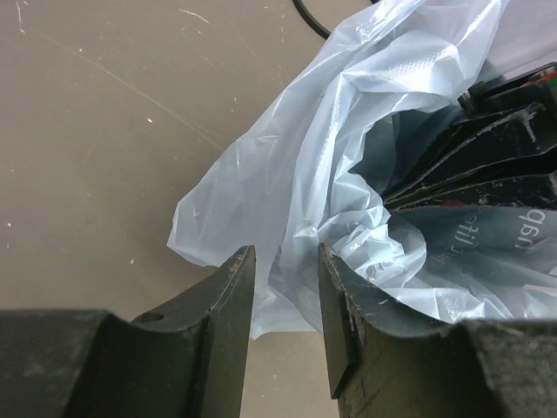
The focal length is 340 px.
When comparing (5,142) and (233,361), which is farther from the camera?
(5,142)

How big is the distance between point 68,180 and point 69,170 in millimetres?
11

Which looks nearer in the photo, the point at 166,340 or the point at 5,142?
the point at 166,340

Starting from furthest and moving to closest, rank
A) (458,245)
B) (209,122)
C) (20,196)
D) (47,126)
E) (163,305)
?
(209,122) → (47,126) → (20,196) → (458,245) → (163,305)

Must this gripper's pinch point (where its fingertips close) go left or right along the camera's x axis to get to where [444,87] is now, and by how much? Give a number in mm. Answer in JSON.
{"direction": "right", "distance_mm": 78}

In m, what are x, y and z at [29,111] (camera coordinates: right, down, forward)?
(-0.251, -0.097, 0.333)

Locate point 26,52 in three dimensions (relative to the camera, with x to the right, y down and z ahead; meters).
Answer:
(-0.266, -0.163, 0.350)

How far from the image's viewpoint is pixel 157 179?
0.36 m

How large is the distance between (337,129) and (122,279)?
267 mm

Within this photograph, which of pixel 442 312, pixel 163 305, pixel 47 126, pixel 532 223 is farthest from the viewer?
pixel 47 126

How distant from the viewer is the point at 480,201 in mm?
188

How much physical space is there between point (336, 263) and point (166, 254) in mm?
265

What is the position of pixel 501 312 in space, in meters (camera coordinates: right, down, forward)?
(0.106, 0.049, 0.162)

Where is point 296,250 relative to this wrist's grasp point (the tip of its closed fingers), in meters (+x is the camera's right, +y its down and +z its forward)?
(0.005, -0.001, 0.000)

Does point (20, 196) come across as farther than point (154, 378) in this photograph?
Yes

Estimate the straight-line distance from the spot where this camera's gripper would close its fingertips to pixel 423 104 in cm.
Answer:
10.1

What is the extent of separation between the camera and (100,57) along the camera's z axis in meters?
0.38

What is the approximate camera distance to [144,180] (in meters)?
0.36

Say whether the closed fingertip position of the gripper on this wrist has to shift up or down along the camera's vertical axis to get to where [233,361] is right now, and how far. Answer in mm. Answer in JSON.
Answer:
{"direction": "down", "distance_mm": 23}

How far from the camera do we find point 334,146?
154mm

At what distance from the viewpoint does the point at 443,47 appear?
0.16 meters

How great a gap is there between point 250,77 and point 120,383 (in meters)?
0.47

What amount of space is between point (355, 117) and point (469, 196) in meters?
0.09

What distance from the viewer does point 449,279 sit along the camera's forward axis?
0.19m

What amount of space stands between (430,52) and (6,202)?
1.162 feet

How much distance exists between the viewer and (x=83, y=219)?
0.32 metres

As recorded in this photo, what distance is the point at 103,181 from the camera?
341mm
